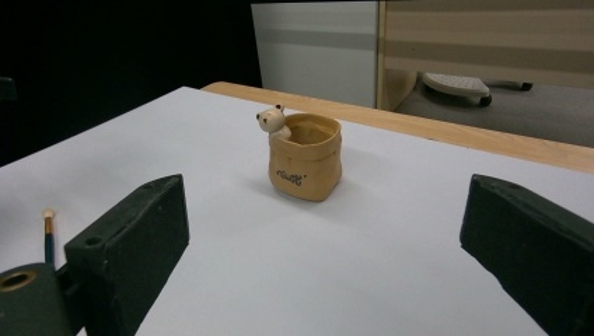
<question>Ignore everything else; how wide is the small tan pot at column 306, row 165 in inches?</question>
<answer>2.9</answer>
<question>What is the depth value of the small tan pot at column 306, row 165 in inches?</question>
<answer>12.3</answer>
